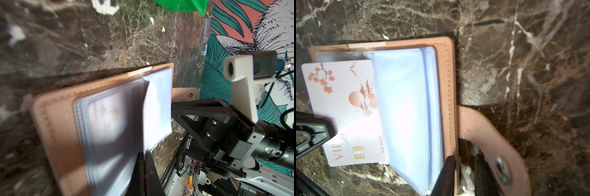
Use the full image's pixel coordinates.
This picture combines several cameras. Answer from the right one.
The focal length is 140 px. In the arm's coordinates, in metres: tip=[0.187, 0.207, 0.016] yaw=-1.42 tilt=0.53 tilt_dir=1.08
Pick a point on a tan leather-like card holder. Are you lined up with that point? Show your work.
Tan leather-like card holder: at (444, 82)
Spot straight below the gripper: (465, 158)
Error right in the picture ~ -0.010 m
Error up in the picture ~ 0.051 m
Picture right, in the arm's axes = (cos(yaw), sin(yaw)) = (cos(-1.42), sin(-1.42)) = (0.150, -0.989)
Picture up, in the arm's axes = (-sin(yaw), cos(yaw)) = (0.989, 0.150)
Move = error right * picture right + error up * picture up = -0.010 * (0.150, -0.989) + 0.051 * (0.989, 0.150) = (0.049, 0.018) m
New position = tip + move = (0.187, 0.207) + (0.049, 0.018) = (0.236, 0.225) m
Distance to move = sqrt(0.049**2 + 0.018**2) = 0.052 m
Lined up (within 0.02 m)? 0.052 >= 0.02, so no
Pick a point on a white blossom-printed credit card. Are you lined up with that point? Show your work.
White blossom-printed credit card: at (343, 108)
Spot straight below the gripper: (465, 158)
Error right in the picture ~ -0.100 m
Error up in the picture ~ 0.027 m
Picture right, in the arm's axes = (cos(yaw), sin(yaw)) = (cos(-1.42), sin(-1.42)) = (0.150, -0.989)
Picture up, in the arm's axes = (-sin(yaw), cos(yaw)) = (0.989, 0.150)
Move = error right * picture right + error up * picture up = -0.100 * (0.150, -0.989) + 0.027 * (0.989, 0.150) = (0.012, 0.103) m
New position = tip + move = (0.187, 0.207) + (0.012, 0.103) = (0.199, 0.310) m
Distance to move = sqrt(0.012**2 + 0.103**2) = 0.104 m
Lined up (within 0.02 m)? 0.104 >= 0.02, so no
